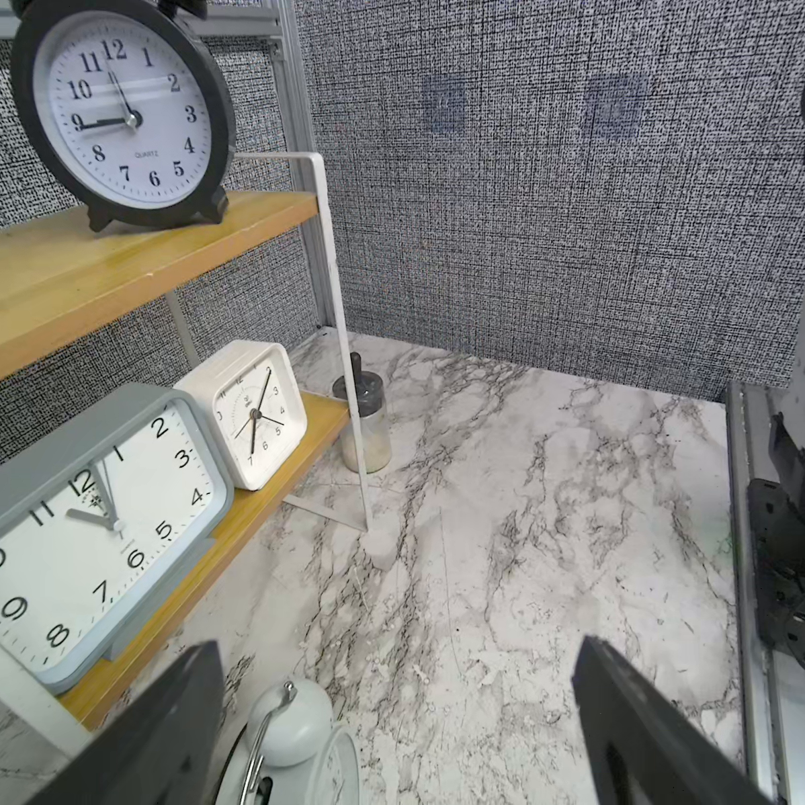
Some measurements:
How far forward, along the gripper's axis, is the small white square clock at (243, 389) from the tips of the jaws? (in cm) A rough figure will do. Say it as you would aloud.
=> Twenty-three centimetres
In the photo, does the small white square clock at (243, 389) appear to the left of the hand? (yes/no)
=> Yes
